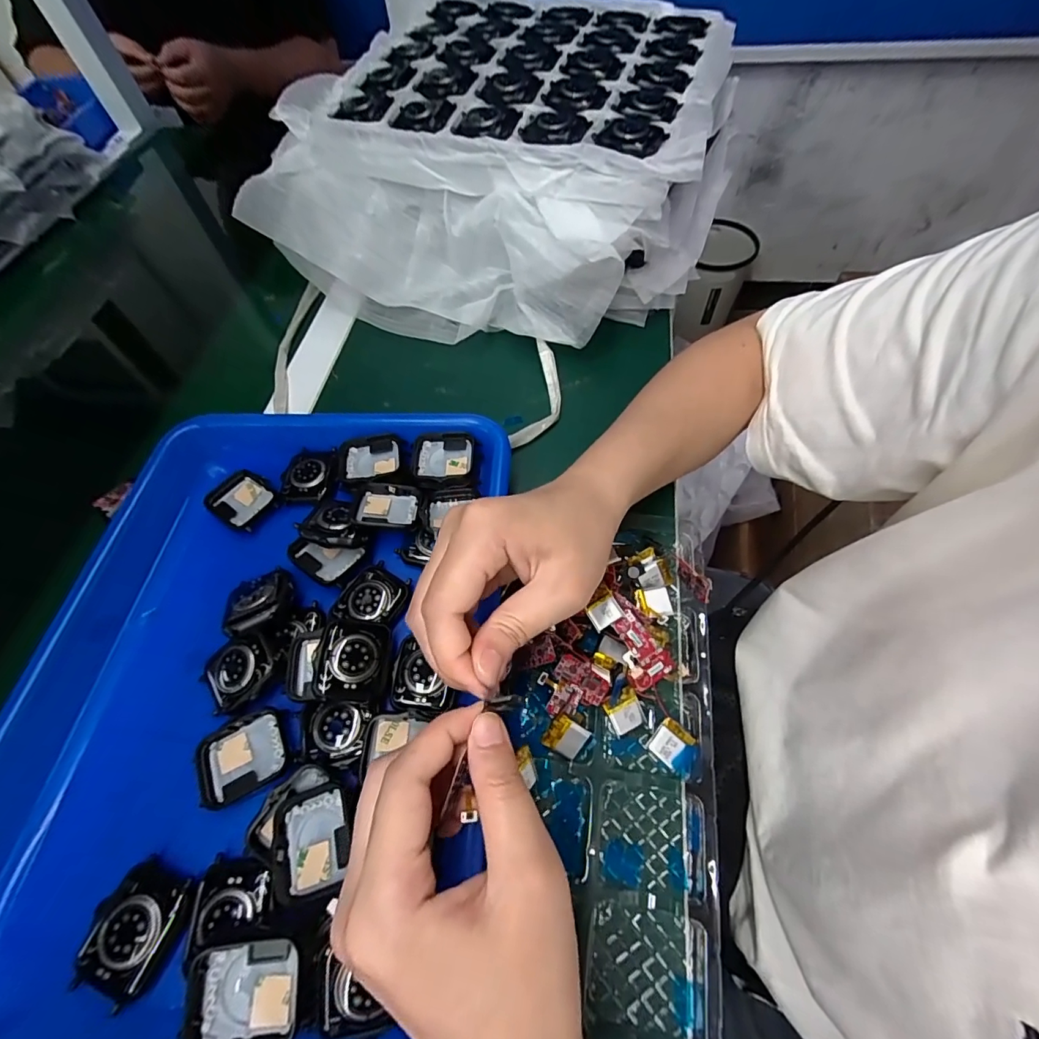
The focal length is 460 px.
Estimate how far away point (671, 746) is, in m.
0.24
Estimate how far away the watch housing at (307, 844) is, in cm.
20.9
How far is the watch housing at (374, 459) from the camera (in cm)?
31.3
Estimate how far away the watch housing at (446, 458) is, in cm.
31.2
